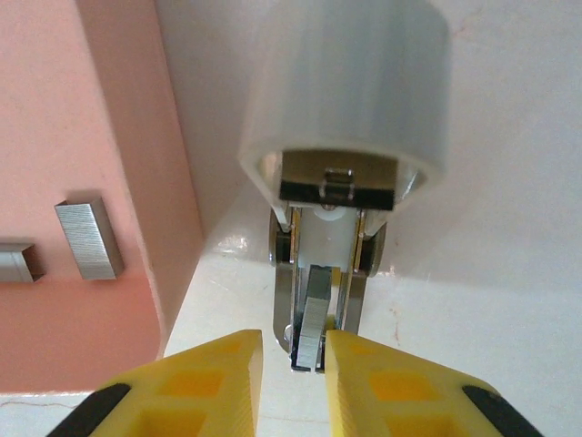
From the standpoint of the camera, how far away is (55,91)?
10.1 centimetres

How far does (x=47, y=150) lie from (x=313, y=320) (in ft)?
0.311

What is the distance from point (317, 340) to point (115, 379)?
0.179ft

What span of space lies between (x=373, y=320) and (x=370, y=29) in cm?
8.9

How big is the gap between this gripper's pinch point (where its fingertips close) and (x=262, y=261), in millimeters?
31

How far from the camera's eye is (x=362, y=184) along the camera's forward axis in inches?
2.51

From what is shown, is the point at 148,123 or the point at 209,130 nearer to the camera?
the point at 148,123

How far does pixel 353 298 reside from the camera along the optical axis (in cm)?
10.4

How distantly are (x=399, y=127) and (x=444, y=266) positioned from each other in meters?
0.062

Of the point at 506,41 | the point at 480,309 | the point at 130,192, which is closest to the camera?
the point at 130,192

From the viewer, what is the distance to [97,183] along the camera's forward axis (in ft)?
0.362

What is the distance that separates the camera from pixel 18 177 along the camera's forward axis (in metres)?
0.113

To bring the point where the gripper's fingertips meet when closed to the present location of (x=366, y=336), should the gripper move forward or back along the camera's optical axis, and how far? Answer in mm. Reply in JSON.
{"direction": "forward", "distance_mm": 28}

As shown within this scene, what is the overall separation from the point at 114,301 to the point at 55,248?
0.103ft

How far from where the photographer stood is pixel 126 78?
66 mm

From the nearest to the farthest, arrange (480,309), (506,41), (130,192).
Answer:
(130,192)
(506,41)
(480,309)

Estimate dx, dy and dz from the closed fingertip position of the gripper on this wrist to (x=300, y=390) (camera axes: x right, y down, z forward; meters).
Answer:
(0.003, 0.031, 0.040)

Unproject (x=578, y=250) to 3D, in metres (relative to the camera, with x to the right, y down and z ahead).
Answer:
(0.084, 0.009, 0.102)

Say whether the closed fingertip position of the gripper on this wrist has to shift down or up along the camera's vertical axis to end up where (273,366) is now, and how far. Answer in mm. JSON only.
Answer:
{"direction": "down", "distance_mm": 21}

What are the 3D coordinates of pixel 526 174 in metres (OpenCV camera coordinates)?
(0.064, -0.012, 0.096)

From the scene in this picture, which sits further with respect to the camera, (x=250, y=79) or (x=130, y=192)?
(x=250, y=79)

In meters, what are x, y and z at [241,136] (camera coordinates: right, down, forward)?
(-0.013, -0.023, 0.101)

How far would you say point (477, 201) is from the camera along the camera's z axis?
10.0cm

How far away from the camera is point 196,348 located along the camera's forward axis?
0.258 feet

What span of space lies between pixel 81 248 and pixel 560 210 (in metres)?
0.144

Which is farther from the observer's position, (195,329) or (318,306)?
(195,329)

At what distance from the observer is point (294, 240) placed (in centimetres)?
9.1
